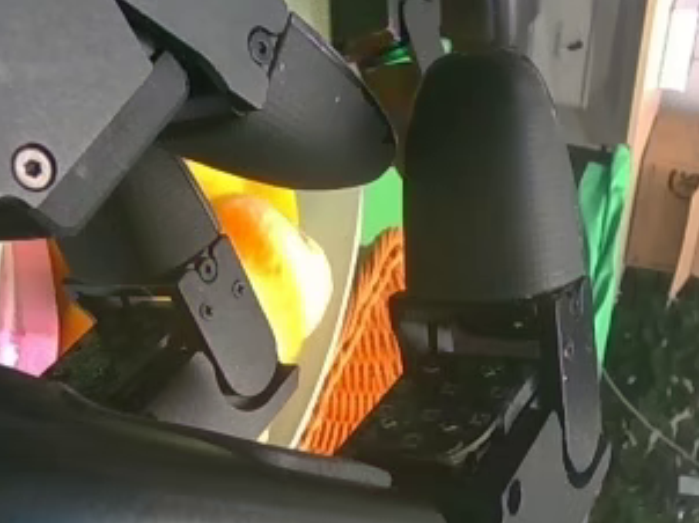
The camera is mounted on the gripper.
Query: How far away does the point at (614, 26) sit from the point where this was shot in meters?
Result: 2.04m.
Query: What distance separates the point at (380, 244) from the camera in meters?
Result: 0.42m.
Query: What's the camera depth reading for the point at (621, 369) in meters?
Result: 4.00m.
Query: How far from the camera would you say the point at (602, 24) is in meters?
Result: 2.05m.
